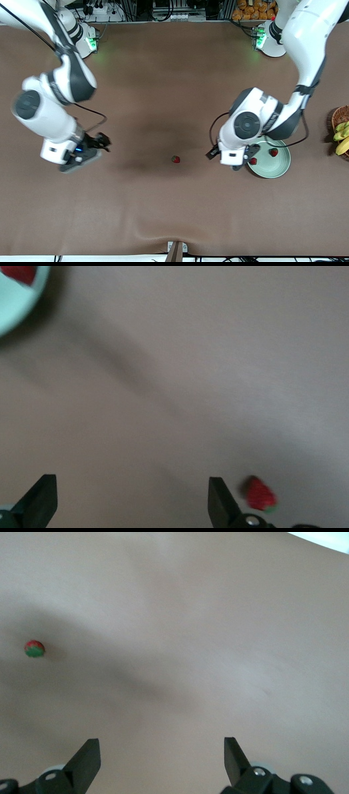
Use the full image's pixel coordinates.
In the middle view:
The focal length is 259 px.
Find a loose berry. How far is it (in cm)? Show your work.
Position in the image: (259, 493)
Opposite edges: (258, 509), (265, 485)
Size in pixels = √((265 - 258)² + (509 - 485)²) = 25 px
Real size ≈ 2.7 cm
Depth = focal length × real size / size in pixels = 259 × 2.7 / 25 = 28.0 cm
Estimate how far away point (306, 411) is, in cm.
27.4
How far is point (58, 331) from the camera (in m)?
0.26
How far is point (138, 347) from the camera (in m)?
0.26
